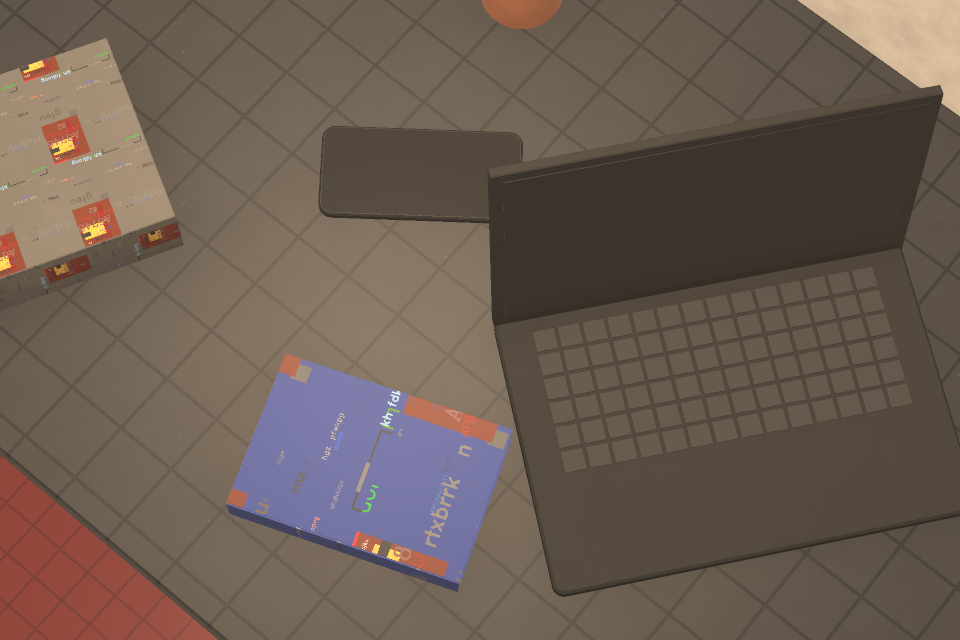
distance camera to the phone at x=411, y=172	1.65 m.
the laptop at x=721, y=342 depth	1.61 m.
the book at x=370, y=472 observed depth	1.55 m.
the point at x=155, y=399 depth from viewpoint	1.60 m.
